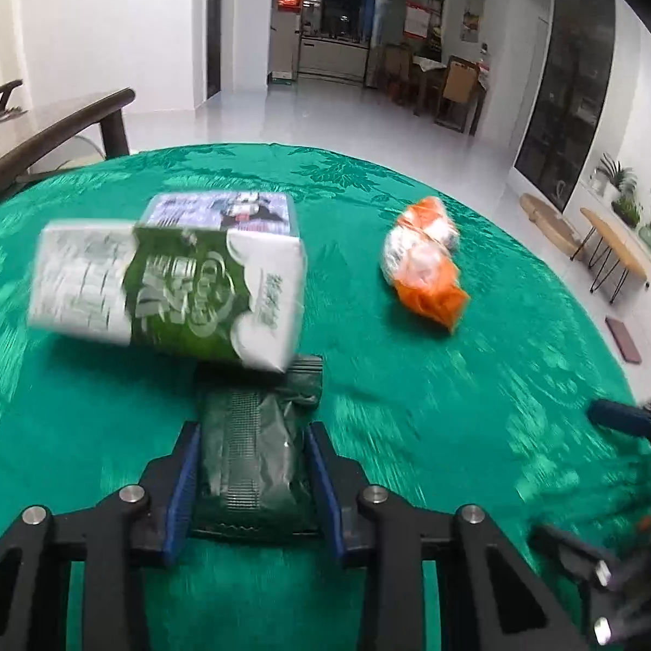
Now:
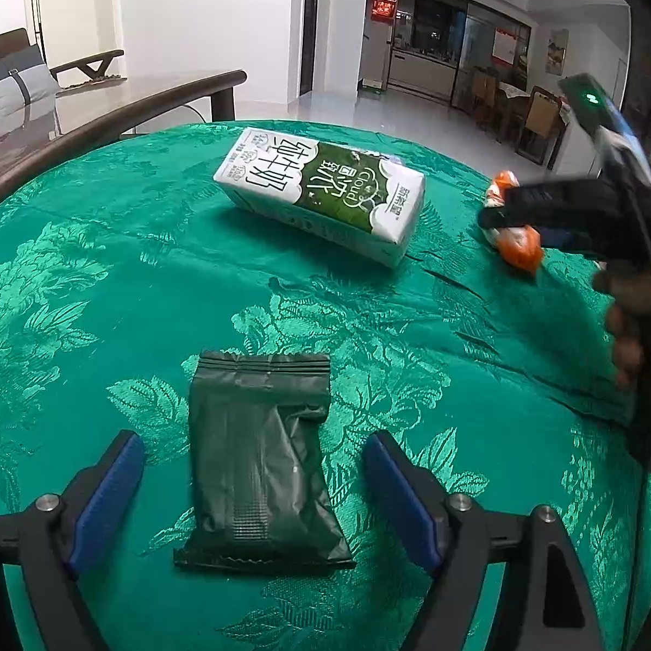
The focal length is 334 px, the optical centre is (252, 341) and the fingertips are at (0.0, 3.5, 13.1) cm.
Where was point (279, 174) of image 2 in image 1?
[96, 299]
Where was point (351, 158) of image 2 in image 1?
[184, 244]
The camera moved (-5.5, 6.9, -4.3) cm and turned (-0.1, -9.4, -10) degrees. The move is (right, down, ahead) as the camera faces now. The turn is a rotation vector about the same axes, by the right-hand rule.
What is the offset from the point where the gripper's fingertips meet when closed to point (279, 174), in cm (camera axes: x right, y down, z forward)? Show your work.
Same point in image 1: (96, 299)
Lens distortion: too large to triangulate
Depth by eye ≈ 17.5 cm
Right of the camera ≈ 1.5 cm
Down from the camera ≈ -9.7 cm
Offset = (right, down, depth) − fingertips = (1.5, -9.7, 17.5) − (0.0, 3.5, 13.1) = (1.5, -13.2, 4.4) cm
Would the fingertips close on that exact spot? no
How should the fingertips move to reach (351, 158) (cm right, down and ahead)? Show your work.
Same point in image 1: (184, 244)
Lens distortion: too large to triangulate
Depth by eye ≈ 15.9 cm
Right of the camera ≈ 5.5 cm
Down from the camera ≈ -10.1 cm
Offset = (right, down, depth) − fingertips = (5.5, -10.1, 15.9) − (0.0, 3.5, 13.1) = (5.5, -13.6, 2.8) cm
Would the fingertips close on that exact spot? no
